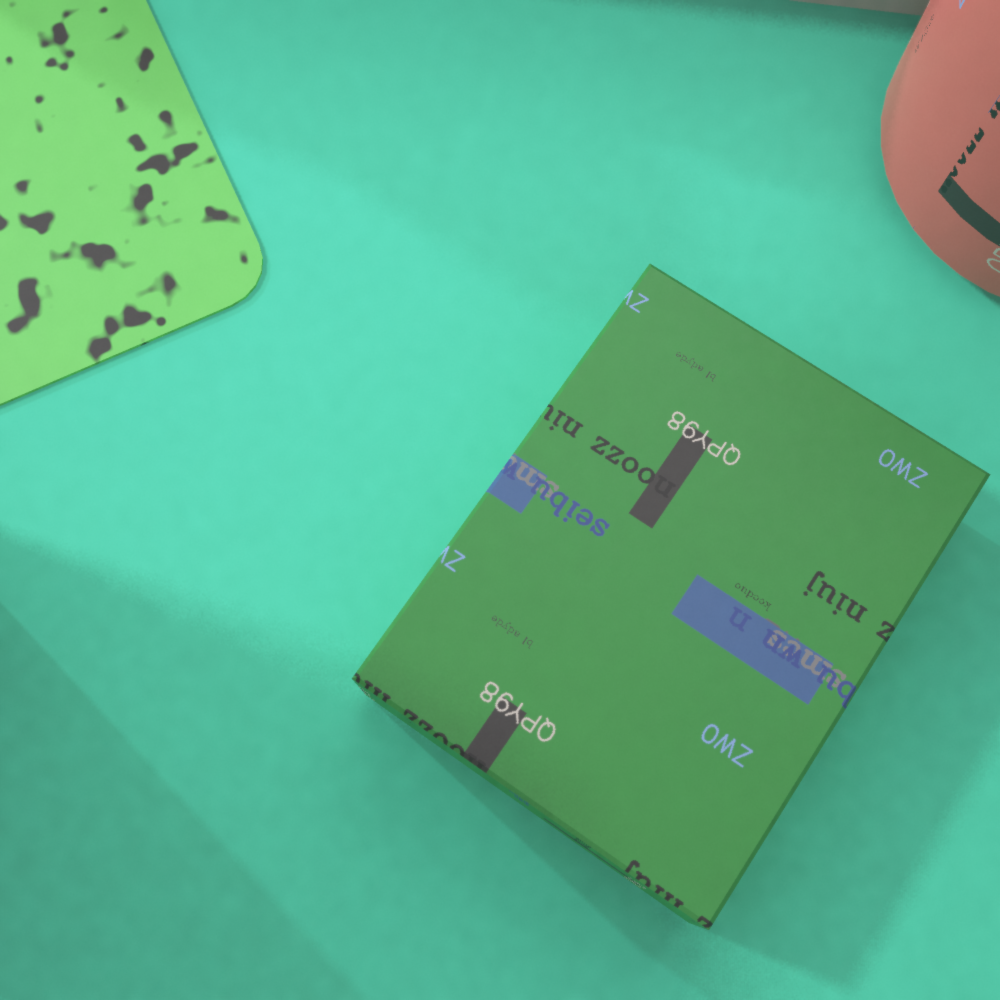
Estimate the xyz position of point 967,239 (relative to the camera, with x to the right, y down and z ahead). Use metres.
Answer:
(0.089, -0.050, 0.251)

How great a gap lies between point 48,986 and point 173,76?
0.598 ft

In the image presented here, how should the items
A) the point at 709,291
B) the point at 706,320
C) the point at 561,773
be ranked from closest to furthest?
the point at 561,773 → the point at 706,320 → the point at 709,291

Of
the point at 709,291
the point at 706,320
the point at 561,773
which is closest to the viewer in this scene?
the point at 561,773

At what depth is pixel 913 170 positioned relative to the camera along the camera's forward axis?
25.5 cm

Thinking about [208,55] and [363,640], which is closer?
[363,640]

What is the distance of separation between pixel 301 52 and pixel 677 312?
106 millimetres

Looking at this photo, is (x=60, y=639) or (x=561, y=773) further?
(x=60, y=639)

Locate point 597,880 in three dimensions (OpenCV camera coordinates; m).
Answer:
(0.018, 0.069, 0.238)

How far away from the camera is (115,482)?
0.257 metres

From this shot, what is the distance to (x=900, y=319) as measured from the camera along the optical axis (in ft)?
0.872

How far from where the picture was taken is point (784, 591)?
22.5 centimetres

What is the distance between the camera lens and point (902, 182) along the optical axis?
26.1 cm

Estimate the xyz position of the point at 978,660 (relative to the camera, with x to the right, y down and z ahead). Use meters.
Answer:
(0.090, 0.030, 0.248)

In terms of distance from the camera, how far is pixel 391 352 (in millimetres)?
264

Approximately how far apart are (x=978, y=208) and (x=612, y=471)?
0.084 metres

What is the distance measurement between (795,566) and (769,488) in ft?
0.047

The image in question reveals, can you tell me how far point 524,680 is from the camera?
0.726 feet

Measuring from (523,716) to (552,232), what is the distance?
10.5cm

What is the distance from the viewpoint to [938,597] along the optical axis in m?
0.251

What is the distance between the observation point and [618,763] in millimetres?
218

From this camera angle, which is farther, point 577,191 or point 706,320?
point 577,191

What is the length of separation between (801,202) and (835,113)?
2.2 cm
